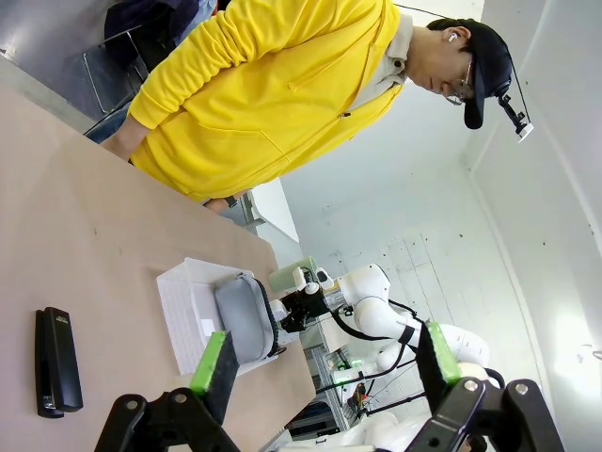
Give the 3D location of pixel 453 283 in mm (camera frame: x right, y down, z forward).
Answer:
(1271, 439, 2625)

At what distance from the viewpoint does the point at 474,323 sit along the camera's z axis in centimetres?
246.5

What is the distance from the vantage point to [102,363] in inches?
14.40

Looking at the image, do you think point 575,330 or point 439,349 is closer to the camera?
point 439,349

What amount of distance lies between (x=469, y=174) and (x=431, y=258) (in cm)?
98.4

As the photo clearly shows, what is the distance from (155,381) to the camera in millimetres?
448

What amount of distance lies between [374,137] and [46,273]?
2613mm

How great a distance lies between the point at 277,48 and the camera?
562 millimetres

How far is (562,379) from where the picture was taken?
6.526ft

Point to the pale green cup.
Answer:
[289,277]

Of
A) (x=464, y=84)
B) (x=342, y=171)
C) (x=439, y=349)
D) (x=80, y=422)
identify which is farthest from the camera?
(x=342, y=171)

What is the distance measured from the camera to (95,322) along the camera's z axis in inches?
15.12

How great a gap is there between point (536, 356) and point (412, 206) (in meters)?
1.75

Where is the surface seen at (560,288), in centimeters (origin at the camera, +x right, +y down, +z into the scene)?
(193.5, 43.0, 200.1)

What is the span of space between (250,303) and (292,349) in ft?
1.39

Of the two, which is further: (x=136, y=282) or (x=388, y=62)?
(x=388, y=62)

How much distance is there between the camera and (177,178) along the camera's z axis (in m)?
0.74

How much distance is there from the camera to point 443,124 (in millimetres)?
2645
